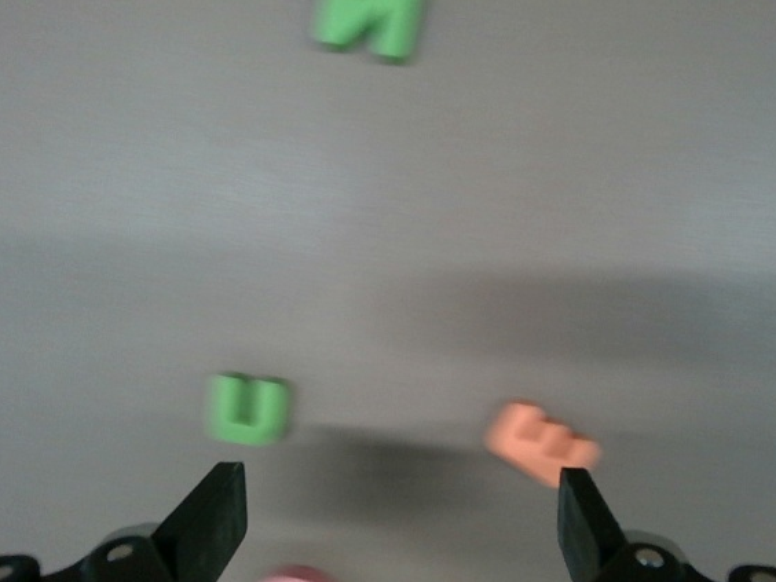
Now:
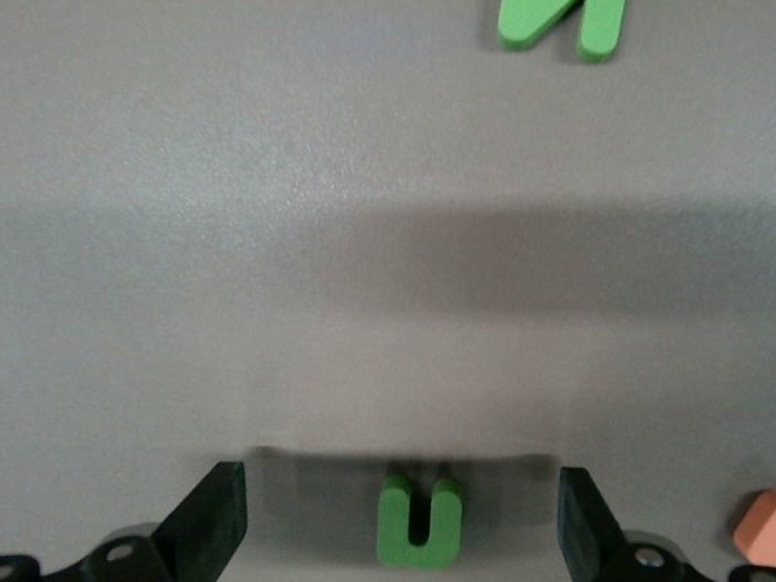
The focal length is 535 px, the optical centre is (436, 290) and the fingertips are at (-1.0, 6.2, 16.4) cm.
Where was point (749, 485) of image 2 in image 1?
[505, 394]
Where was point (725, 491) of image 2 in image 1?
[486, 399]
